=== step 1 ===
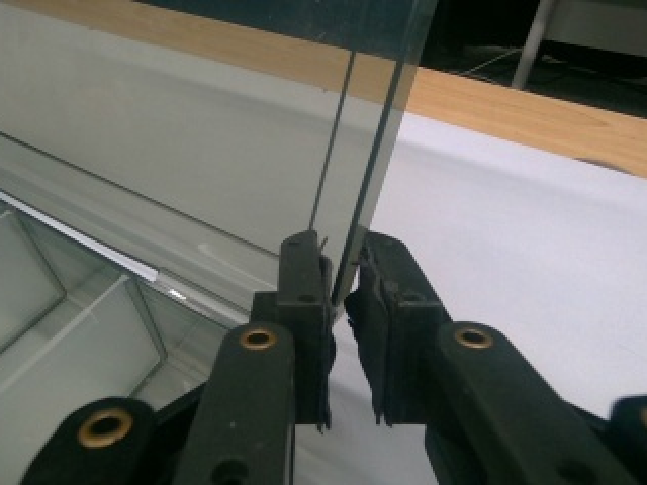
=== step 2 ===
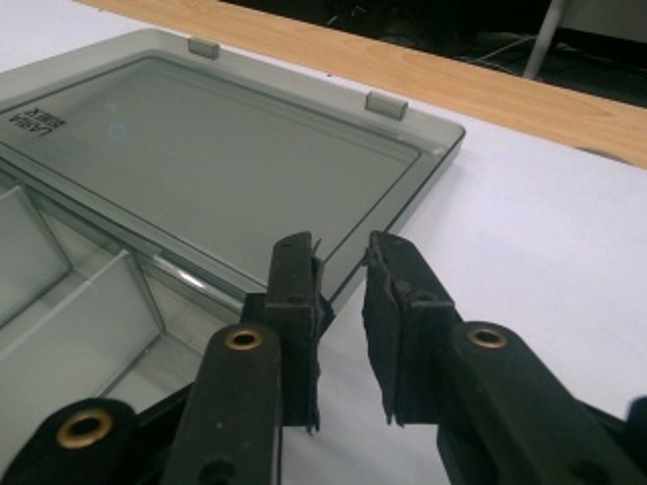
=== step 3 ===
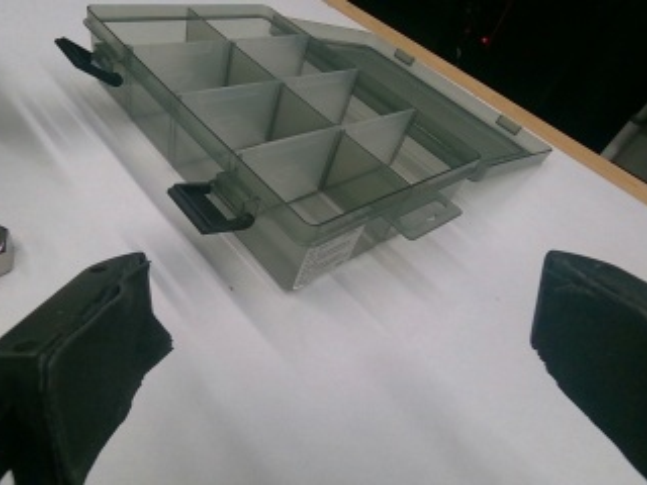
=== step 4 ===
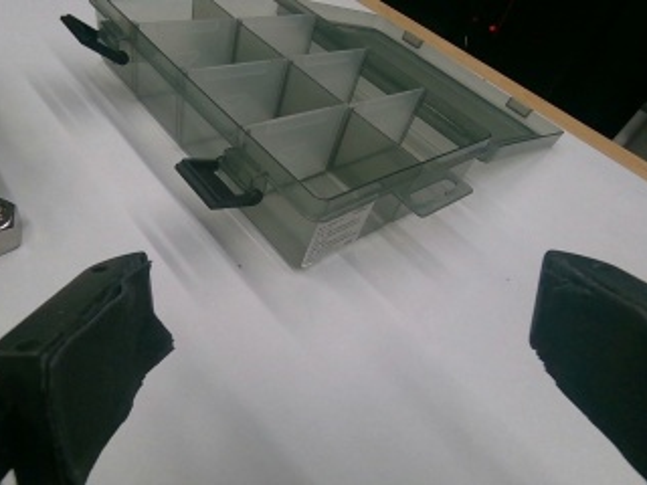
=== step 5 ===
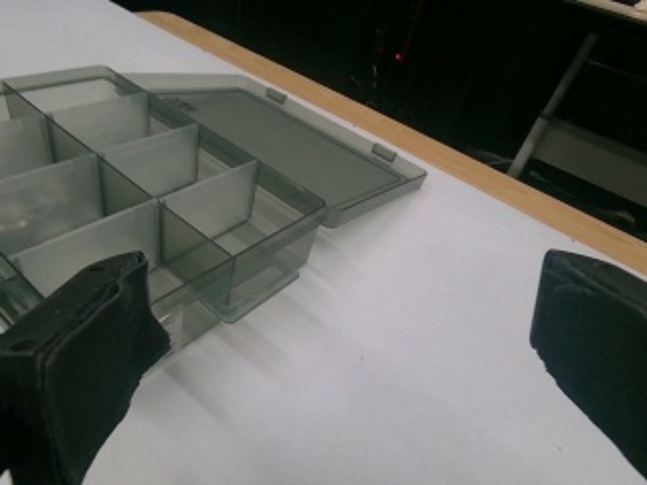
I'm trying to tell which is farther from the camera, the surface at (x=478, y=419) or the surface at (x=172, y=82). the surface at (x=172, y=82)
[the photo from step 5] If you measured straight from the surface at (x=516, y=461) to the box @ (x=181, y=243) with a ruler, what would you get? 170 mm
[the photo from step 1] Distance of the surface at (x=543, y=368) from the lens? 141 mm
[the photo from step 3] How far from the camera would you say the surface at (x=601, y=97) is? 1550 mm
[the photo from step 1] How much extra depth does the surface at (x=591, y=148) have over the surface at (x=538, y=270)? 90 mm
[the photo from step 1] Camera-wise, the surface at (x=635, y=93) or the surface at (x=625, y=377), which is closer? the surface at (x=625, y=377)
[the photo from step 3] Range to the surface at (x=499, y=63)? 1805 mm
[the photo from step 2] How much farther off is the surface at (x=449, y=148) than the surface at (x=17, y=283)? 68 mm
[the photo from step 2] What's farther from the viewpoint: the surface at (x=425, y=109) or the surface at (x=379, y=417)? the surface at (x=425, y=109)
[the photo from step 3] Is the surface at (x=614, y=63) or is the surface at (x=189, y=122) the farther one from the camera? the surface at (x=614, y=63)
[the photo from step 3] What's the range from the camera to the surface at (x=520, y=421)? 180 mm
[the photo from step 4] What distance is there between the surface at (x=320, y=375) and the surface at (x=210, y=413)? 41 mm
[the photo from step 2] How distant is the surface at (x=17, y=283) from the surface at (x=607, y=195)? 237 mm
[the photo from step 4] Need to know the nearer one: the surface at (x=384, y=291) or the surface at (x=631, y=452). the surface at (x=631, y=452)
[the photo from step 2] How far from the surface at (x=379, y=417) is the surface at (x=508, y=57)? 1833 mm
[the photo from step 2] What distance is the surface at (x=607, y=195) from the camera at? 198 mm
